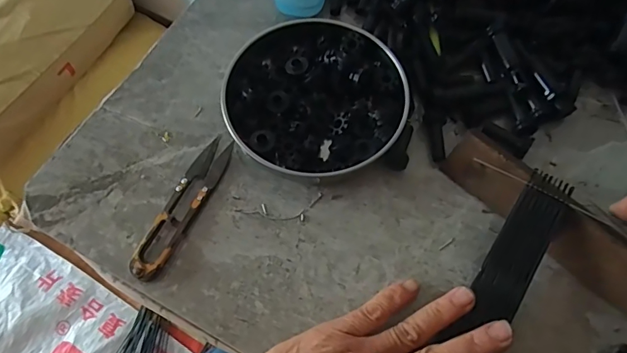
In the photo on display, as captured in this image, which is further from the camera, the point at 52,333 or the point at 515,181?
the point at 52,333

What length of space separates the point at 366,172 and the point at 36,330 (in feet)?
3.37

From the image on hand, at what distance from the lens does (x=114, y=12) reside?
3.622ft

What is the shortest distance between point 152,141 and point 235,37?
0.396ft

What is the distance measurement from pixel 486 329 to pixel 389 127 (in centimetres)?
15.2

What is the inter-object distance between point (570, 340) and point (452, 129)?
17.1cm

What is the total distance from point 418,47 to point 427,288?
7.87 inches

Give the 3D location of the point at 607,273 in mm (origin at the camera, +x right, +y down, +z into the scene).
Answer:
(199, 66, 296)

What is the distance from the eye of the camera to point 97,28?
1076mm

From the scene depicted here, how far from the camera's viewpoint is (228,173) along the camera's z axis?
1.106ft

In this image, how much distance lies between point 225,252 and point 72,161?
5.56 inches

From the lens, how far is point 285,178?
336mm

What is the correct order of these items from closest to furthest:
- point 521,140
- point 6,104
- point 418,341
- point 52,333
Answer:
point 418,341, point 521,140, point 6,104, point 52,333

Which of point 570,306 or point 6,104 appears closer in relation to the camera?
point 570,306

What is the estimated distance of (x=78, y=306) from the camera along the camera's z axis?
3.412ft

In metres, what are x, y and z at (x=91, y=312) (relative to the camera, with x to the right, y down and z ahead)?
(-0.520, 0.319, 1.034)

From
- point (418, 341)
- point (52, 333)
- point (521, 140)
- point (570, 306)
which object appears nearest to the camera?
point (418, 341)

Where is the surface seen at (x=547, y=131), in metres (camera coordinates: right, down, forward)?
(0.191, -0.037, 0.359)

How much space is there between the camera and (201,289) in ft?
0.98

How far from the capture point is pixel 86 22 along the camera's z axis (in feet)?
3.42

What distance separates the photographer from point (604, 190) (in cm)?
33.5

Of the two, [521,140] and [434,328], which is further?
[521,140]

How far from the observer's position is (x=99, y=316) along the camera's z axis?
40.48 inches
